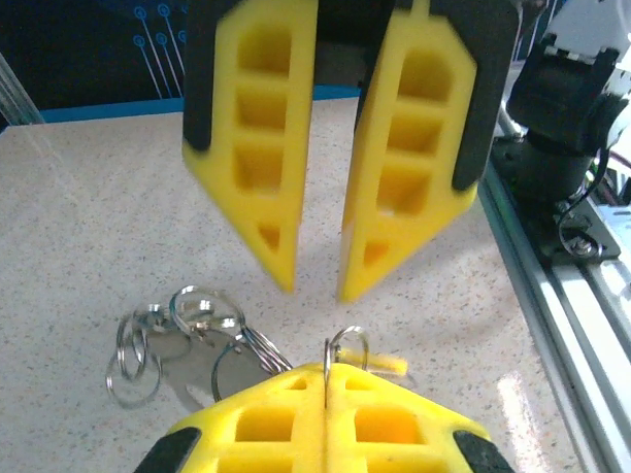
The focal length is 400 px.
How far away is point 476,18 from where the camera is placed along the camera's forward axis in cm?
7.9

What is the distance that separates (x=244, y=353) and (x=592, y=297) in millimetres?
293

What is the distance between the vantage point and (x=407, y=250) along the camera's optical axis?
3.45 inches

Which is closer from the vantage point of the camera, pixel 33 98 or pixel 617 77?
pixel 617 77

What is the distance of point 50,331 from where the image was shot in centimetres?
36.7

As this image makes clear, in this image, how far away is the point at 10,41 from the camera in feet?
2.099

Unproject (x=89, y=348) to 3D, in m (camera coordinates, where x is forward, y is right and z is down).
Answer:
(0.349, -0.198, 0.098)

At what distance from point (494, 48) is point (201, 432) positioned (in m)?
0.089

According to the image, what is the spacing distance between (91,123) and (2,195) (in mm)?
181

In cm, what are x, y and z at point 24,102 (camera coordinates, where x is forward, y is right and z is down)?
(69.7, -50.5, -23.2)

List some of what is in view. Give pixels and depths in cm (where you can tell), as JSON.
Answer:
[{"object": "aluminium rail", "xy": [568, 292], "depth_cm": 33.5}, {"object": "keyring", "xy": [346, 342]}, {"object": "yellow key", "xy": [390, 362], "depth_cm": 30.9}]

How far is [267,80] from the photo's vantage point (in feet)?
0.267

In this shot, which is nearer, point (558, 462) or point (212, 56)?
point (212, 56)

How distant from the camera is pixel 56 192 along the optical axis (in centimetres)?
52.3

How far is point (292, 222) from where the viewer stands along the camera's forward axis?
86mm

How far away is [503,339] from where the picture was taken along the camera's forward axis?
0.312 metres

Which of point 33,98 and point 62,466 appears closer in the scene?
point 62,466

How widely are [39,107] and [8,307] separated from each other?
19.06 inches
